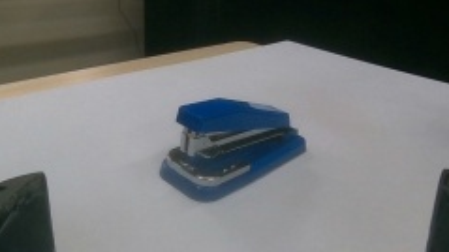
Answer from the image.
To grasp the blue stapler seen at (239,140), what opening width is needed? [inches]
I'd estimate 2.7 in.
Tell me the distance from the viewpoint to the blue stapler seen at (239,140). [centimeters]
It's about 32.3 cm away.
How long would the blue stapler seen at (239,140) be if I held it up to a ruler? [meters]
I make the blue stapler seen at (239,140) about 0.111 m.
